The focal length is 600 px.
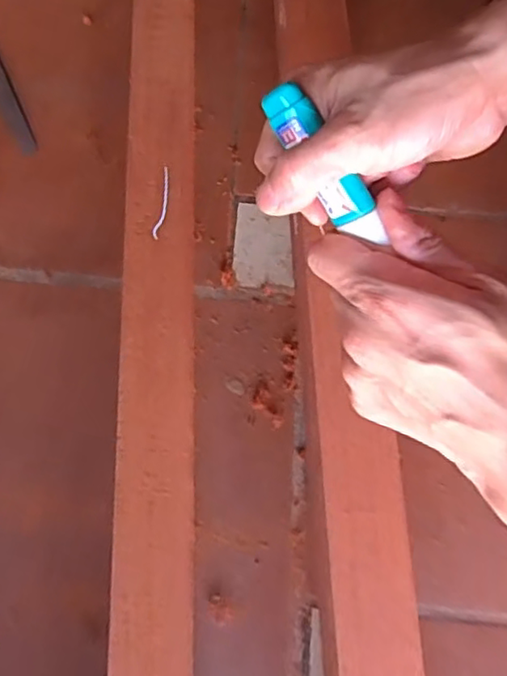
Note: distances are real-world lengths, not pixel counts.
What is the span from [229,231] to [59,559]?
10.99 inches

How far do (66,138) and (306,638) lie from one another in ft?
1.425

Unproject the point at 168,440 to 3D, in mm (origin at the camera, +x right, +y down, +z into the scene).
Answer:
(-57, 57, 410)

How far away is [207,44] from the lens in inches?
20.39

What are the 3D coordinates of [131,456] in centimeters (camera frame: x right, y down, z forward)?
(-8.0, 6.6, 40.7)

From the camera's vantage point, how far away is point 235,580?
0.507 meters

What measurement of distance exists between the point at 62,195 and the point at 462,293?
362mm

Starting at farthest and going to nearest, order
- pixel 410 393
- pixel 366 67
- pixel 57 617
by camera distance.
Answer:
pixel 57 617, pixel 410 393, pixel 366 67

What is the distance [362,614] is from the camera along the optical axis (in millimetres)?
414

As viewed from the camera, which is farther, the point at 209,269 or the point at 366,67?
the point at 209,269

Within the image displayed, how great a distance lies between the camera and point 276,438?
515 mm

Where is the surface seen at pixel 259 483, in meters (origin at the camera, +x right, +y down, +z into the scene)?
(0.000, 0.100, 0.513)

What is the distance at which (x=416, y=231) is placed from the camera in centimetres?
27.9

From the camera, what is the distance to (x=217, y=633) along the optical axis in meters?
0.500

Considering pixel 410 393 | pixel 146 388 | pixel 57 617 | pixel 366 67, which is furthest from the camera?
pixel 57 617

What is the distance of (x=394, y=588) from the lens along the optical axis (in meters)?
0.418

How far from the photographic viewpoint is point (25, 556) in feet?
1.585

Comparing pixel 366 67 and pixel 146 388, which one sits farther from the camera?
pixel 146 388

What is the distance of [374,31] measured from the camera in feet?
1.786

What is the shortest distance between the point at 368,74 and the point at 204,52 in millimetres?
322

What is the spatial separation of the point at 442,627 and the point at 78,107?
500 millimetres

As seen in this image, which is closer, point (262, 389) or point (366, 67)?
point (366, 67)

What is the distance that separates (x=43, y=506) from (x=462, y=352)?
34.6 cm
